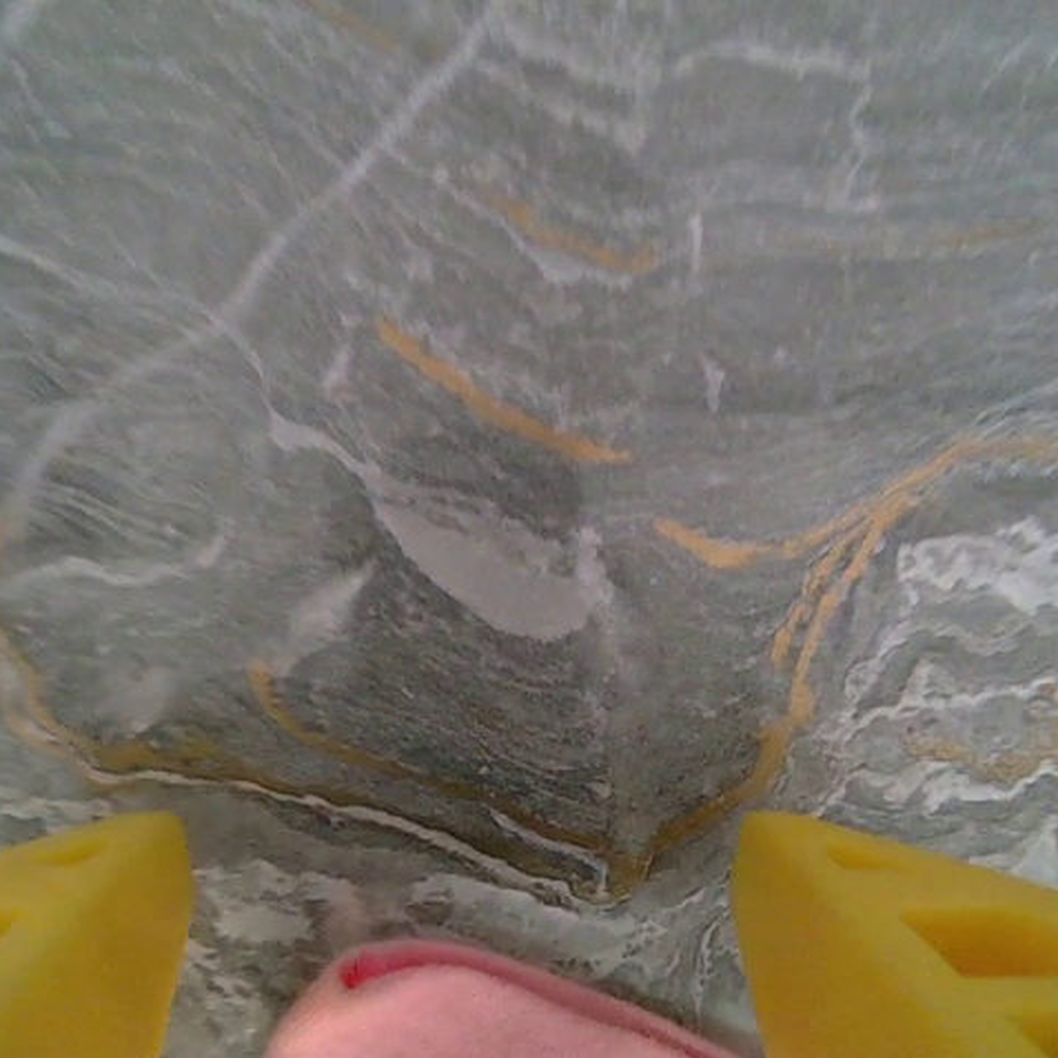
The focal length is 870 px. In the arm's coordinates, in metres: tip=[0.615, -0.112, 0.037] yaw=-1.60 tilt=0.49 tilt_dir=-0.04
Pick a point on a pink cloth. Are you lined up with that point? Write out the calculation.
Pink cloth: pixel (409, 999)
Going straight down, the gripper lands at: (459, 841)
Offset right in the picture ≈ -0.006 m
Offset up in the picture ≈ -0.016 m
Picture right, in the arm's axes = (cos(yaw), sin(yaw)) = (cos(-1.60), sin(-1.60)) = (-0.029, -1.000)
Picture up, in the arm's axes = (-sin(yaw), cos(yaw)) = (1.000, -0.029)
Move = offset right * picture right + offset up * picture up = -0.006 * (-0.029, -1.000) + (-0.016) * (1.000, -0.029) = (-0.016, 0.006) m
Target = tip + move = (0.615, -0.112) + (-0.016, 0.006) = (0.599, -0.106) m
Distance to move = sqrt((-0.016)^2 + 0.006^2) = 0.017 m
Lined up (within 0.02 m)? 0.017 < 0.02, so yes
